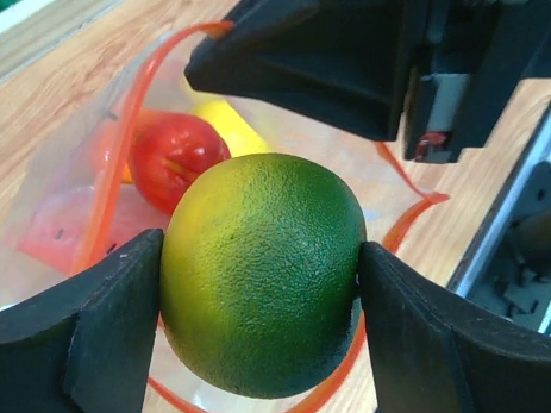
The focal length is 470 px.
The green fruit is roughly 5.5 centimetres across.
